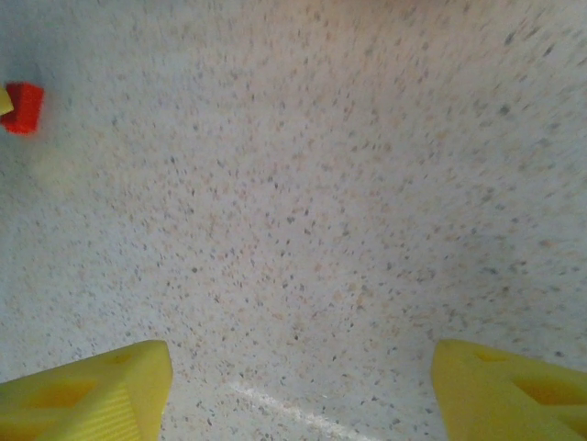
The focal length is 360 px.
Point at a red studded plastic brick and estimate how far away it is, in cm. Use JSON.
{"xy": [21, 121], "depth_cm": 30.4}
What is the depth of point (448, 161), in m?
0.160
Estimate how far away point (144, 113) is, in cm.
25.3
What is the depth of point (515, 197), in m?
0.147
